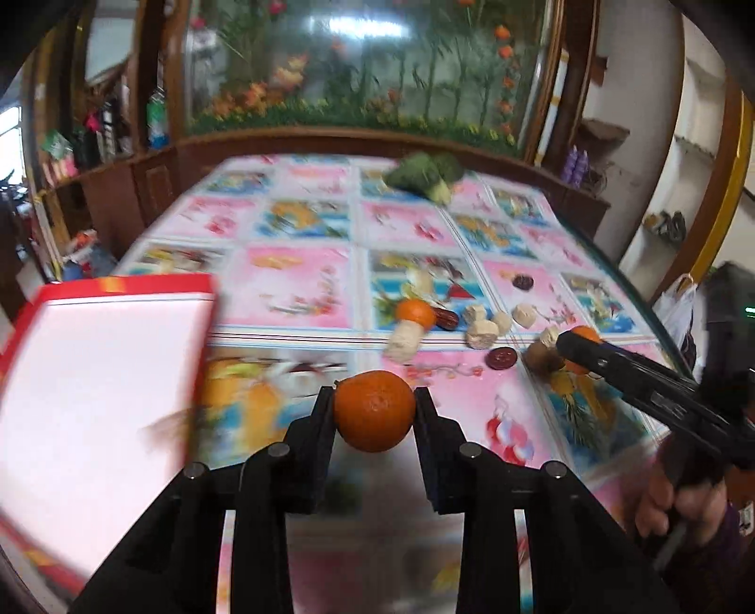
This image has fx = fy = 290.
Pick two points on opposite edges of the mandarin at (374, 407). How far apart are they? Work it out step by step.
True size ≈ 3.3 cm
Opposite edges: (366, 371), (384, 451)
Size in pixels = sqrt((384 - 366)^2 + (451 - 371)^2) = 82 px
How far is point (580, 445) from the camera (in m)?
0.179
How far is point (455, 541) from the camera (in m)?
0.130
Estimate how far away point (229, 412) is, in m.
0.174
